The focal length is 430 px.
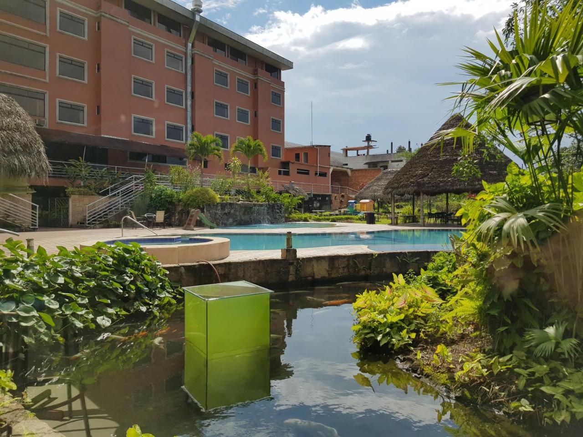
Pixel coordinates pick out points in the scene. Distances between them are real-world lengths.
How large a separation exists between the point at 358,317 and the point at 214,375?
6.76ft

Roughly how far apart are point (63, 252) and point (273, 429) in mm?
3395

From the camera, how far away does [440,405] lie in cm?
368

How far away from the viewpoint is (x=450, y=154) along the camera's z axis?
2188 centimetres

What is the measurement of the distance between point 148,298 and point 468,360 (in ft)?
14.4

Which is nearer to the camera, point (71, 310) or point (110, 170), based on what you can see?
point (71, 310)

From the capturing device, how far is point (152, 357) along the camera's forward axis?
4.75 m

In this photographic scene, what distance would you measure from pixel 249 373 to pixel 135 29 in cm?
2611

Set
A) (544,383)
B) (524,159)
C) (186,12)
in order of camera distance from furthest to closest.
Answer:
(186,12)
(524,159)
(544,383)

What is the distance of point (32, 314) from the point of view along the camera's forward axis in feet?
11.5

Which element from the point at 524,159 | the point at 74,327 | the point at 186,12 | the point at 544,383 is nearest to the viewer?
the point at 544,383

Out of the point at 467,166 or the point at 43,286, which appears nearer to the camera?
the point at 43,286

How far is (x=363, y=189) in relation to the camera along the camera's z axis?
35.0 metres

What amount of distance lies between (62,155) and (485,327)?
922 inches

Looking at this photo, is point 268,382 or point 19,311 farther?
point 268,382

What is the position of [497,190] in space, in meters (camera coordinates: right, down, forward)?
(1.89, -0.25, 3.91)

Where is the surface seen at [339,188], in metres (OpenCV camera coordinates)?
(4.91, -3.08, 43.84)

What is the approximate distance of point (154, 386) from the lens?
395 cm

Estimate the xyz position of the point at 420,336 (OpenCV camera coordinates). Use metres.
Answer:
(1.42, 1.30, 4.69)

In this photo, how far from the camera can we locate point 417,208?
37.3 m

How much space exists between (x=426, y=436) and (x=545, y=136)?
276 cm

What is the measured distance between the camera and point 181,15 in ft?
91.6

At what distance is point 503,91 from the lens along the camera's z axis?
9.54ft
